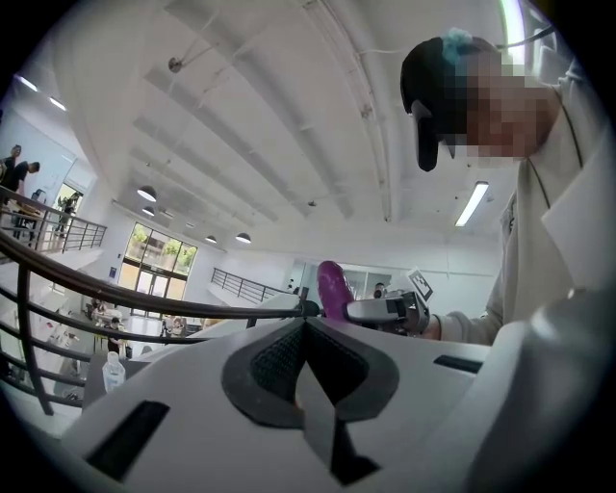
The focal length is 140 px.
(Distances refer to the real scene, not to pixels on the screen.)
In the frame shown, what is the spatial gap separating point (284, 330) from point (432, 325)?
0.27 metres

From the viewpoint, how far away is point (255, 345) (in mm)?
66

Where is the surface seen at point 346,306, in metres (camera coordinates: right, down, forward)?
(0.059, 0.091, 0.207)

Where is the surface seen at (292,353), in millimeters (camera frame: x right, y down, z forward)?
(-10, 74, 86)

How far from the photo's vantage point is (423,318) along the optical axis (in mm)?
184

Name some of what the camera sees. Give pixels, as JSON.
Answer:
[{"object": "long strip light", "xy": [474, 203]}, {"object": "white ribbed ceiling", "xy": [289, 125]}]

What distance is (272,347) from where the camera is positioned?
0.07m

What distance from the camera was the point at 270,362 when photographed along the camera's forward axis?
0.07 meters

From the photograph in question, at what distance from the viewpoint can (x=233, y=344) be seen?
2.51 inches

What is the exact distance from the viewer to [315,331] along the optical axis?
0.09 m

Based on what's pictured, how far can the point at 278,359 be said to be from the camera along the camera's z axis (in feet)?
0.24

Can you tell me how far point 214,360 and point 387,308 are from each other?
0.713 feet

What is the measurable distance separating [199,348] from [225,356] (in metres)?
0.02

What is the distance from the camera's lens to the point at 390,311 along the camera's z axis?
0.19 metres
